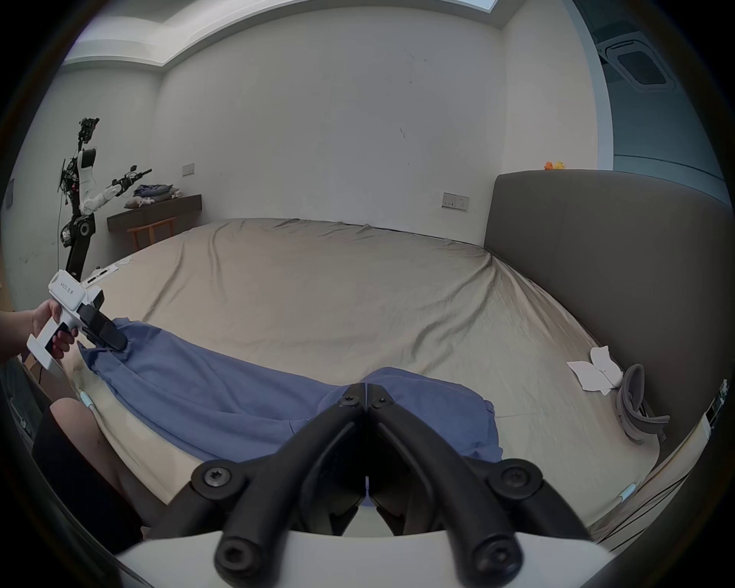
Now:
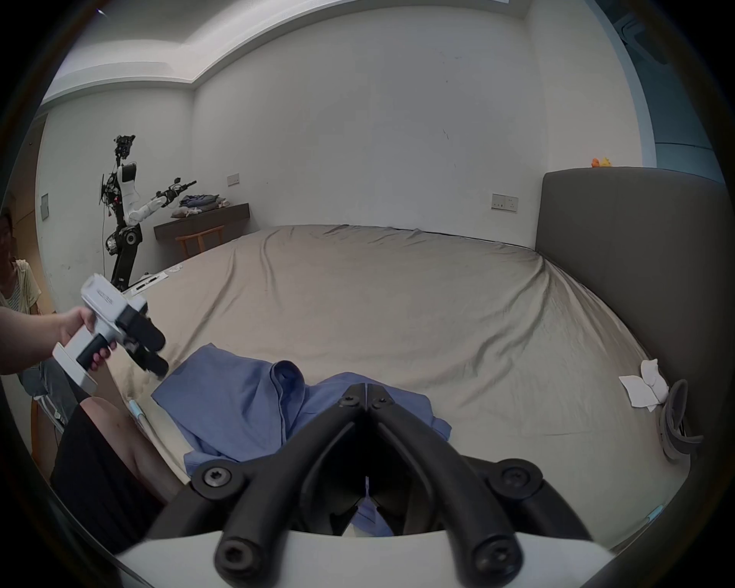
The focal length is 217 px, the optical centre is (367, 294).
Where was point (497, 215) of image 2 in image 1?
[447, 213]
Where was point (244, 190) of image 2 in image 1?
[198, 181]
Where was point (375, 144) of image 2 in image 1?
[331, 139]
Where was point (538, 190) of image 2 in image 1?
[489, 191]
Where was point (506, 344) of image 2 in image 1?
[446, 331]
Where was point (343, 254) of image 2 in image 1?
[290, 247]
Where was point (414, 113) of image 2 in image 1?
[373, 111]
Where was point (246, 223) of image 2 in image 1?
[197, 215]
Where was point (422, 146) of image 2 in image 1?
[378, 144]
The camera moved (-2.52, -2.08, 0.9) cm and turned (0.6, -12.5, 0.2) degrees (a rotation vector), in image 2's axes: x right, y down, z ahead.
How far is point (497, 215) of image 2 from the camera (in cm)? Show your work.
Match in image 1: (447, 213)
Lens distortion: too large to triangulate
Depth ≈ 116.6 cm
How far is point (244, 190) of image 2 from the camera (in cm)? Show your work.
Match in image 1: (198, 181)
Lens distortion: too large to triangulate
Depth ≈ 161.5 cm
